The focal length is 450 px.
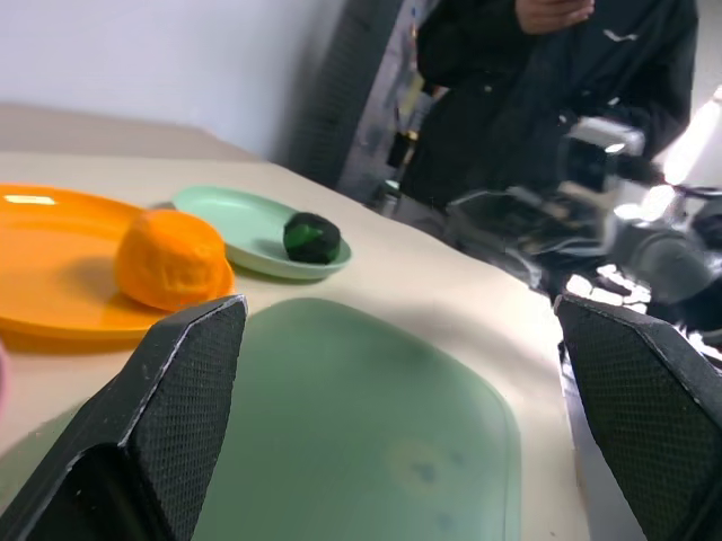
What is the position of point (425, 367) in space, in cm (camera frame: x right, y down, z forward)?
(5.2, 7.7, 35.9)

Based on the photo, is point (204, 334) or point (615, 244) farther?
point (615, 244)

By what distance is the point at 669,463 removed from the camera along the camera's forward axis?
0.066 m

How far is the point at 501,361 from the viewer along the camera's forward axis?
431 millimetres

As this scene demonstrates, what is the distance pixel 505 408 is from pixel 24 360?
0.315m

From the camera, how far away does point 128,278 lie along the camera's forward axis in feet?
0.892

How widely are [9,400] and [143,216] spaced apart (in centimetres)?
13.0

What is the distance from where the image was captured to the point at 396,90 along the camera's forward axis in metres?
1.261

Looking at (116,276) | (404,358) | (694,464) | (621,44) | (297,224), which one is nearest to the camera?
(694,464)

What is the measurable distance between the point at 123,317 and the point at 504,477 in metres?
0.252

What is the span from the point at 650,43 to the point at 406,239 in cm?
61.6

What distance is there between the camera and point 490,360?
1.389ft

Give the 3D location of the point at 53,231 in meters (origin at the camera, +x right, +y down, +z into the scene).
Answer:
(-0.227, -0.030, 0.324)

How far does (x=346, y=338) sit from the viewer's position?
35.4 cm

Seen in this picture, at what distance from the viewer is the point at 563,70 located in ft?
2.827

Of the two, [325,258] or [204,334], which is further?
[325,258]

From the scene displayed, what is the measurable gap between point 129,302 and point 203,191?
240 mm

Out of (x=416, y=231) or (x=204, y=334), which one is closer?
(x=204, y=334)

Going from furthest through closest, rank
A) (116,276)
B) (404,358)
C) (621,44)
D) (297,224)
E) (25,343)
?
(621,44) > (297,224) > (404,358) > (116,276) > (25,343)

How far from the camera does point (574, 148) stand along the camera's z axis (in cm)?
32.1

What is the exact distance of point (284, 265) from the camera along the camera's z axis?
0.397 m

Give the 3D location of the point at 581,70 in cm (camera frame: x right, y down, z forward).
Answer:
(43.1, -39.7, 86.2)

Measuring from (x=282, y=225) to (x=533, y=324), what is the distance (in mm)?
356
